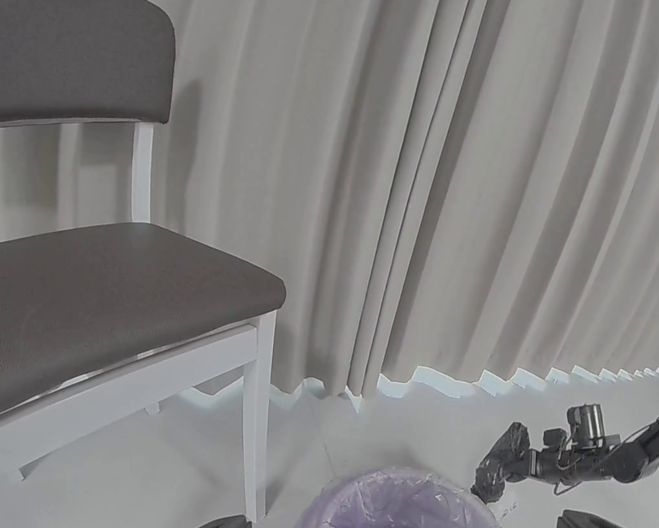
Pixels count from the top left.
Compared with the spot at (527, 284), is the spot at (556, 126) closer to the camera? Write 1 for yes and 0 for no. 1
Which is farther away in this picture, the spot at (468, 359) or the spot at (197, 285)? the spot at (468, 359)
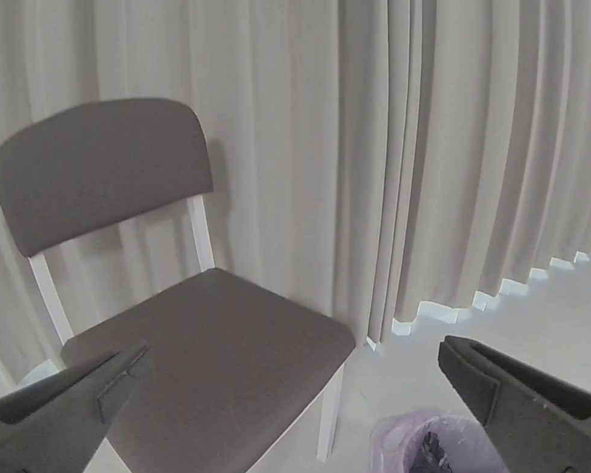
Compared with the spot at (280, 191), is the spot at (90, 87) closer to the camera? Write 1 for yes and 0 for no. 1
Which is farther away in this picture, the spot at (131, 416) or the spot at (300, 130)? the spot at (300, 130)
